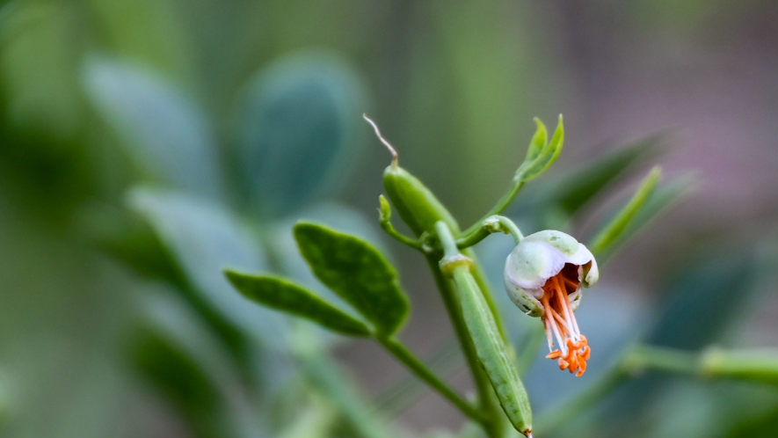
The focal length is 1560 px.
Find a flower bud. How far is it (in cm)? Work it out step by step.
Location: (554, 290)
Edges: (538, 232), (576, 375)
Apparent size = √((576 − 538)² + (375 − 232)²) = 148 px
Real size ≈ 2.0 cm
Depth = focal length × real size ÷ apparent size = 1560 × 2.0 ÷ 148 = 21.1 cm
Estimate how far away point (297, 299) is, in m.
0.221
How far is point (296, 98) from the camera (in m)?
0.328
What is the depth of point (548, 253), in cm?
20.2
